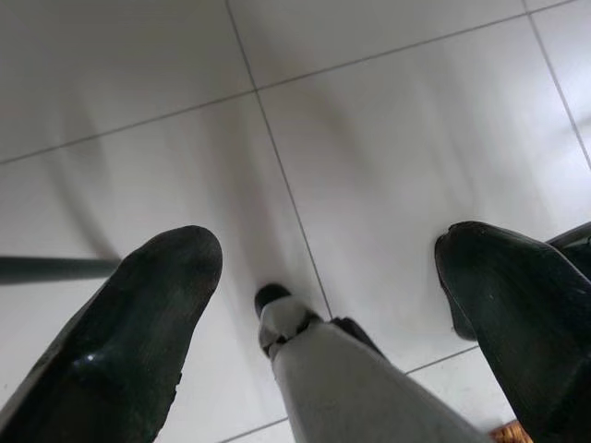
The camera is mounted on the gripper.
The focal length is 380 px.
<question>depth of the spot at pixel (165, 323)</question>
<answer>around 7.1 centimeters</answer>
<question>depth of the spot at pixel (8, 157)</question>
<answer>around 58.6 centimeters</answer>
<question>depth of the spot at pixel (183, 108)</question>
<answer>around 62.6 centimeters</answer>
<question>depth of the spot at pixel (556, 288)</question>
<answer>around 6.4 centimeters</answer>
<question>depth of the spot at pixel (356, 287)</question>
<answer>around 61.8 centimeters</answer>
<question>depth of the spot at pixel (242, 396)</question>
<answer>around 58.1 centimeters</answer>
